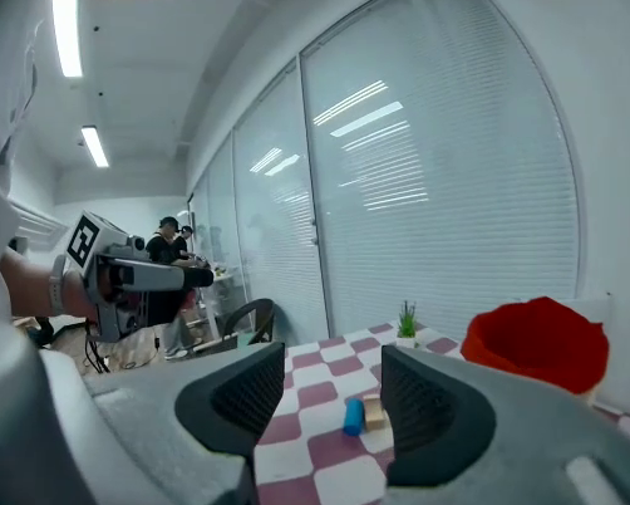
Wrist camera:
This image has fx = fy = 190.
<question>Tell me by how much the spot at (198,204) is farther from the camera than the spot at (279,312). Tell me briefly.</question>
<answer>by 151.3 cm</answer>
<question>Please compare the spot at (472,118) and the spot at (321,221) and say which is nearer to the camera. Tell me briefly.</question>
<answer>The spot at (472,118) is nearer the lens.</answer>
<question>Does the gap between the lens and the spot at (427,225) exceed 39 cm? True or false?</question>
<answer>True</answer>
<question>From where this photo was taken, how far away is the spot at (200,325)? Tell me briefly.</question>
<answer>Somewhere near 258.9 cm.</answer>
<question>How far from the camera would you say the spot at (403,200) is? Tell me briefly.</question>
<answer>Depth: 69.1 cm.</answer>
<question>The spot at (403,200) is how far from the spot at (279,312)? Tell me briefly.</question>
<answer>About 119.7 cm, straight-line.</answer>
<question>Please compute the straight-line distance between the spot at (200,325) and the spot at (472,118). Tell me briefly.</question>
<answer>I get 351.4 cm.</answer>
